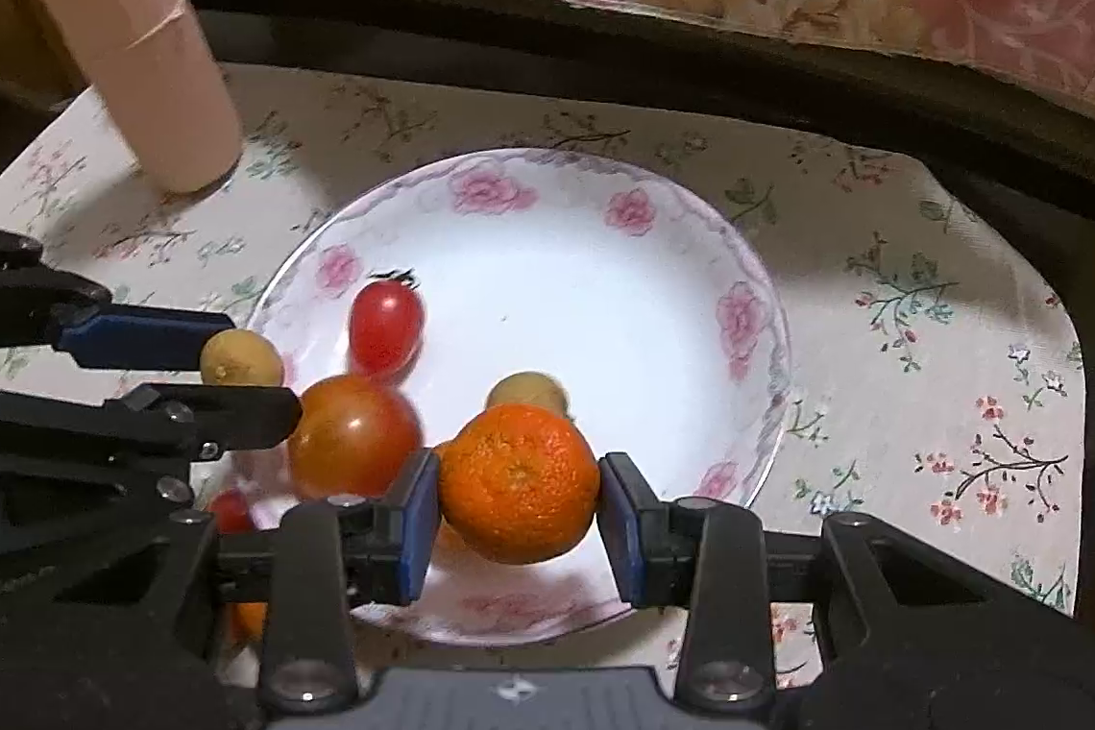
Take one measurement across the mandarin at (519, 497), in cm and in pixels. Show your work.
Actual size: about 3.1 cm
Endpoints: (519, 403), (519, 564)
Size in pixels = 564 - 403 = 161 px
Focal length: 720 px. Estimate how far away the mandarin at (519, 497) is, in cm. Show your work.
Depth = focal length * actual size / size in pixels = 720 * 3.1 / 161 = 13.9 cm
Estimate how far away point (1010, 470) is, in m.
0.20
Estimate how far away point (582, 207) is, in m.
0.27
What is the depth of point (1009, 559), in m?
0.18
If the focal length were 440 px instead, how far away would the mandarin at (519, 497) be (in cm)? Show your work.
Depth = focal length * actual size / size in pixels = 440 * 3.1 / 161 = 8.5 cm
